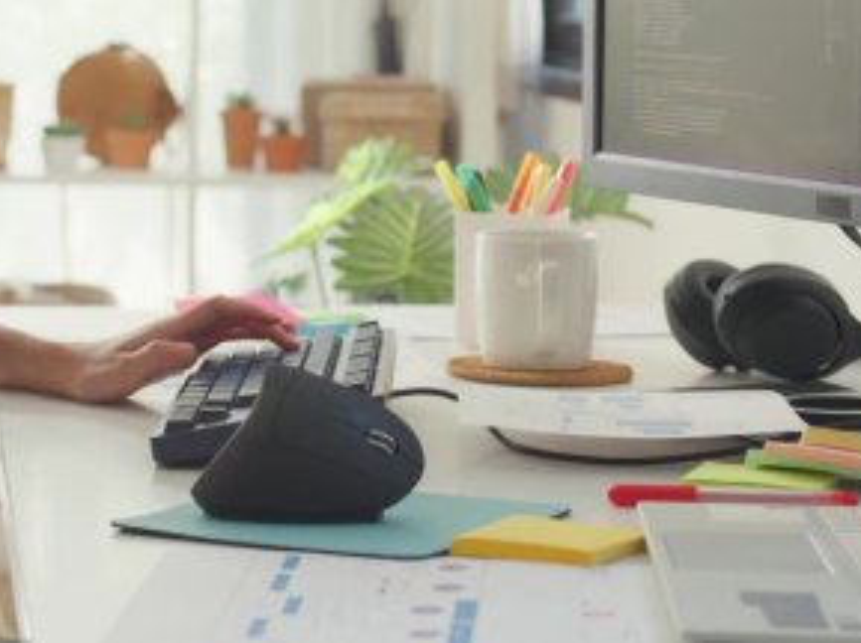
**Question:** Looking at this photo, what's the depth of the paper document at 630,415 (m)? Use a full sentence.
**Answer:** The camera is separated from the paper document at 630,415 by 2.12 meters.

**Question:** Estimate the camera's range to the black keyboard. Give it in m. Use a full sentence.
**Answer:** The black keyboard is at a depth of 2.20 meters.

